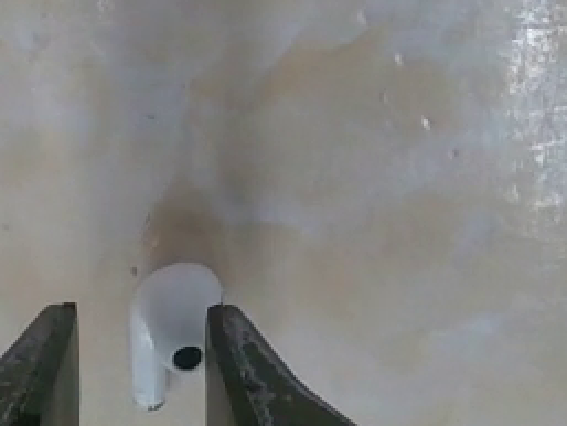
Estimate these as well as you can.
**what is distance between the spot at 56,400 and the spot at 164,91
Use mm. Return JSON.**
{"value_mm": 61}

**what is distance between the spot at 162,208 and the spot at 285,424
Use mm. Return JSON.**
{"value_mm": 72}

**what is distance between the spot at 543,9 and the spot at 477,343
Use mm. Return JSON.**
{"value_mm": 59}

